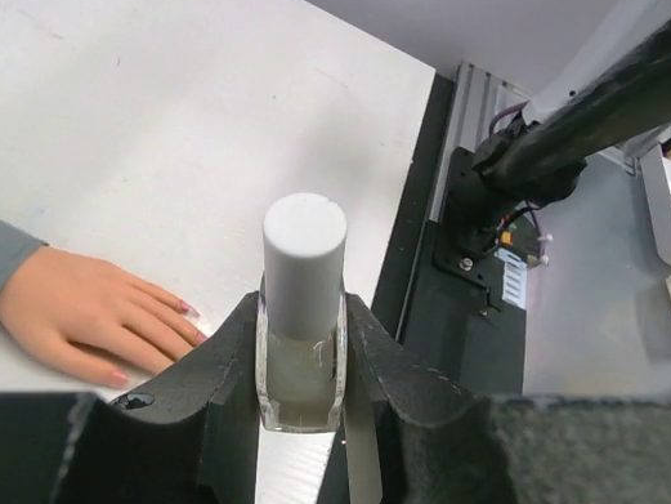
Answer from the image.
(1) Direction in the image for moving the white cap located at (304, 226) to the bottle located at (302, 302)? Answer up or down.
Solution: Down
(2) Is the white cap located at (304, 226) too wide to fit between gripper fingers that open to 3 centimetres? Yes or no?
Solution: No
